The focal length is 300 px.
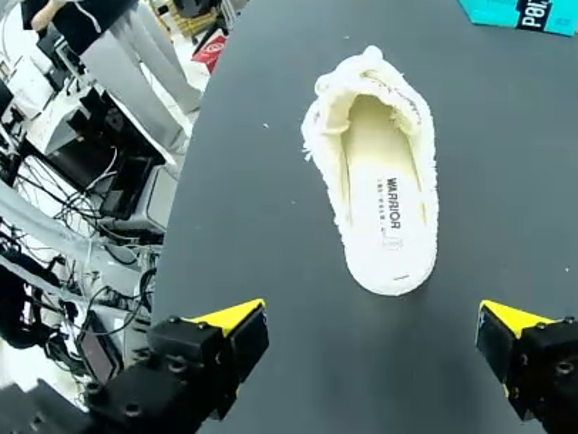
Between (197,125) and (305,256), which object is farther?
(197,125)

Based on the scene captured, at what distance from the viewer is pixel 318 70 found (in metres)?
0.384

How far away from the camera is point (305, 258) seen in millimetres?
279

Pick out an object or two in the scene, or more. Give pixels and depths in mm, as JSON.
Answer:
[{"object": "shoe", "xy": [377, 177], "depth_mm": 265}]

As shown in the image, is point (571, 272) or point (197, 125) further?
point (197, 125)

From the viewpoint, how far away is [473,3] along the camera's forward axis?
1.056 ft

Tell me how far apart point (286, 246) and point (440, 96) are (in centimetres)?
25.4

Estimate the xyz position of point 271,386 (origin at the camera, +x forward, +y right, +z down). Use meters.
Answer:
(0.239, -0.025, 0.151)

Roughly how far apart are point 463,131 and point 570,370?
0.304m

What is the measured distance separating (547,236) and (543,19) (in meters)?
0.408

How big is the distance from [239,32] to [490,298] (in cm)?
59.8

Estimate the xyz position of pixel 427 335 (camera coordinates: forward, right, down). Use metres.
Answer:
(0.216, 0.109, 0.101)

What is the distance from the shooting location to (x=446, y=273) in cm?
23.0

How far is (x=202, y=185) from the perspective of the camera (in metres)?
0.357

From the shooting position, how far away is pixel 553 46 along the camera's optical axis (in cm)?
28.8

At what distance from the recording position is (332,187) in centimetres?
22.5

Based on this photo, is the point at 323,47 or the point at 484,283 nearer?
the point at 484,283

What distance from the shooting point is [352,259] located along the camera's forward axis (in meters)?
0.228
